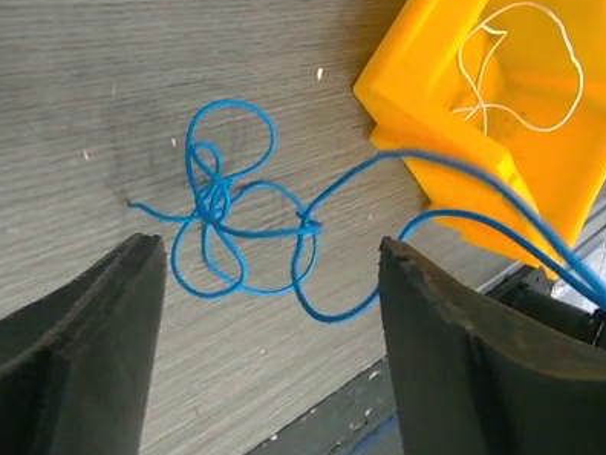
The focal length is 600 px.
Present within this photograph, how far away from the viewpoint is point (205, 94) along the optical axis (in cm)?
21.8

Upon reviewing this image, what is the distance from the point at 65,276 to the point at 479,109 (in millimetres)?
274

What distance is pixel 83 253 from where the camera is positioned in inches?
7.94

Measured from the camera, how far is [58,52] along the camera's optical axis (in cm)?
17.2

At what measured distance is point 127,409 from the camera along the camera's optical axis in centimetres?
11.6

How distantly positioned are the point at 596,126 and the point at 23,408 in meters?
0.371

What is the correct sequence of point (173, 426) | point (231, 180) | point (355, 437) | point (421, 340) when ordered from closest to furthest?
point (421, 340) → point (231, 180) → point (173, 426) → point (355, 437)

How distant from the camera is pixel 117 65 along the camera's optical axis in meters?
0.187

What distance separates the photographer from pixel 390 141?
289 millimetres

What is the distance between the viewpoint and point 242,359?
28.6 cm

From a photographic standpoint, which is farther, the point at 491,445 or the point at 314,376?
the point at 314,376

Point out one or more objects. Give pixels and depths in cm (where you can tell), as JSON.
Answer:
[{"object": "blue cable", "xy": [215, 209]}, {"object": "yellow bin", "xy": [435, 130], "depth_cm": 24.3}]

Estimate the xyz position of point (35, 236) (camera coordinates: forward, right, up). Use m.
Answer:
(0.187, -0.084, -0.003)

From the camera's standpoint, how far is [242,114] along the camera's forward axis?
235mm

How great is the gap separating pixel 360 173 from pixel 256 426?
13.8cm

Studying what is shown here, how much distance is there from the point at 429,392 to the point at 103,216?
13.6 cm

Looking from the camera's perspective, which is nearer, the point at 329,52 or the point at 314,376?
the point at 329,52

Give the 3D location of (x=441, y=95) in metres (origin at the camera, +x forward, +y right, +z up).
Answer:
(0.338, 0.078, 0.075)
